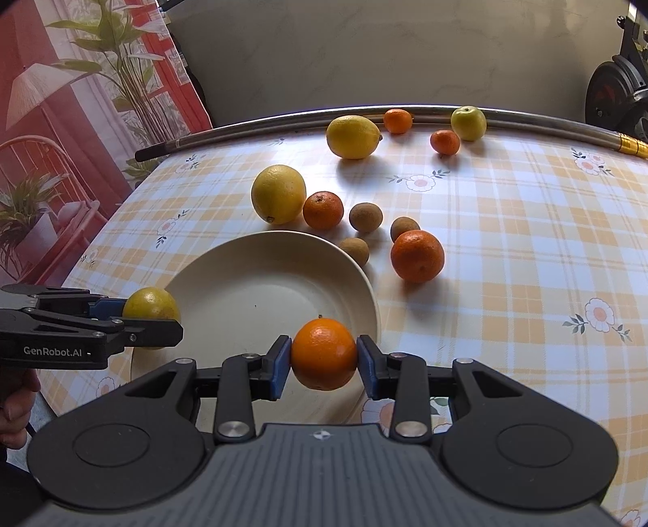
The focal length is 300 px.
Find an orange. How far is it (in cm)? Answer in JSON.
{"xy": [324, 353], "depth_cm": 12.2}
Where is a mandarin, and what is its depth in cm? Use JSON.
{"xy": [323, 210], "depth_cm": 26.5}
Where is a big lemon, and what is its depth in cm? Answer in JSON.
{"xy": [278, 193], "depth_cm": 26.8}
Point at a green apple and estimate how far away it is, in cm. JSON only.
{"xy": [468, 123], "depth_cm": 30.8}
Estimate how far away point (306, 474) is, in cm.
4.4
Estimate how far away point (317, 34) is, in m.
1.069
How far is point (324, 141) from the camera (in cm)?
40.7
